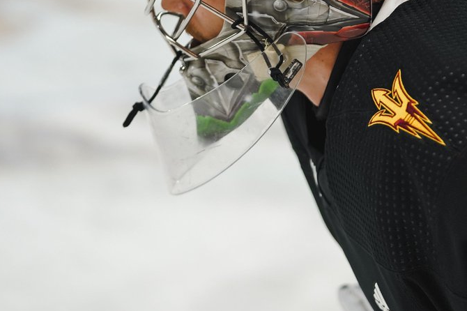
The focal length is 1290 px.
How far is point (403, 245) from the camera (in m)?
1.28
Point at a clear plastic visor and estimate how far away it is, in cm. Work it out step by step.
Location: (221, 114)
Edges: (161, 159), (305, 50)
Span in the image = sqrt((305 - 161)^2 + (159 - 50)^2) = 181 px
Actual span: about 19.9 cm
Depth = focal length * actual span / span in the image = 1290 * 19.9 / 181 = 141.8 cm
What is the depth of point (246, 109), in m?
1.42
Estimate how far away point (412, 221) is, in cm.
126.8
